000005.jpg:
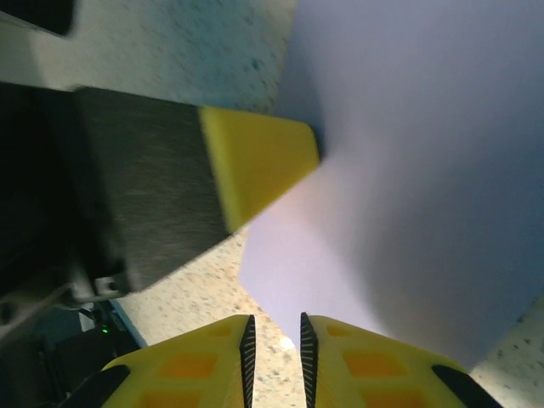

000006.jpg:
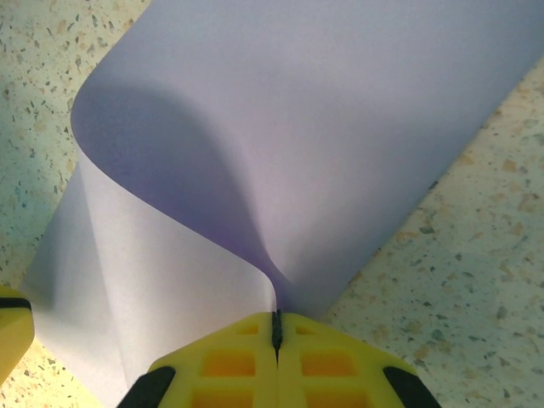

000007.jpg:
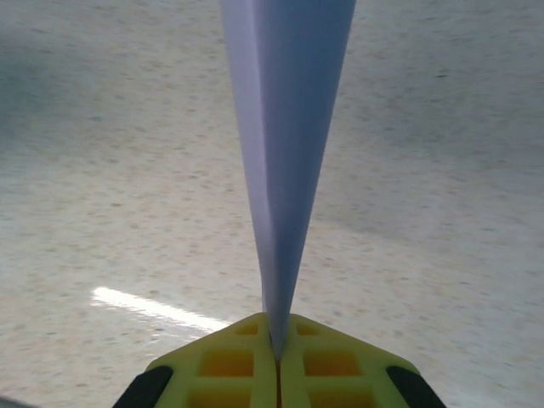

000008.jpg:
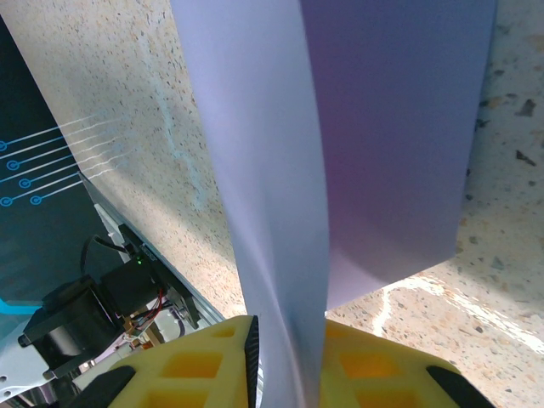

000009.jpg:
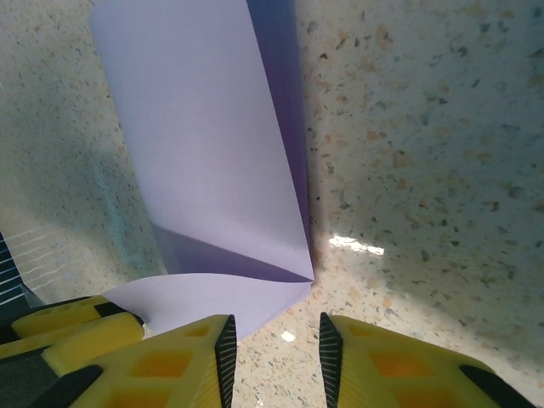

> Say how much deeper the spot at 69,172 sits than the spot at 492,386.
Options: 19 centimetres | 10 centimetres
19 centimetres
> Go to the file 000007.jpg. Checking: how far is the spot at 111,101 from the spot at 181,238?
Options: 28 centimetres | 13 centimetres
13 centimetres
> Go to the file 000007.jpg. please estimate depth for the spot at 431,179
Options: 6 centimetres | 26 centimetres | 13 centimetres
26 centimetres
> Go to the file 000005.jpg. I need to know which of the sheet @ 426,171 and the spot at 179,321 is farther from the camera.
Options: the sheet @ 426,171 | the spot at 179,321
the spot at 179,321
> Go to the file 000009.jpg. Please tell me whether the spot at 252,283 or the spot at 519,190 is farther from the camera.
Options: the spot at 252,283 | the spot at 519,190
the spot at 252,283
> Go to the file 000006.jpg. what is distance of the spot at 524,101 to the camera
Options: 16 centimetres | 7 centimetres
7 centimetres
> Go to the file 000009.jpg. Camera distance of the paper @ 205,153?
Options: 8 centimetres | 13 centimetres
13 centimetres
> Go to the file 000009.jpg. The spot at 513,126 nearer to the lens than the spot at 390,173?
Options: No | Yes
Yes
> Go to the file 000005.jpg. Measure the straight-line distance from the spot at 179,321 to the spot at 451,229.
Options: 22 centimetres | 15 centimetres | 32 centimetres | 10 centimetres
22 centimetres
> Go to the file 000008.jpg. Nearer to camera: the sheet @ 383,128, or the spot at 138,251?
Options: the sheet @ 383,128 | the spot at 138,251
the sheet @ 383,128
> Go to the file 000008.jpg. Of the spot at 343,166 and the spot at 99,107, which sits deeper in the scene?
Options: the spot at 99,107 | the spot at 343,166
the spot at 99,107
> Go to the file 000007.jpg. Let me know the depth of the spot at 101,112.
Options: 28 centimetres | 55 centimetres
28 centimetres
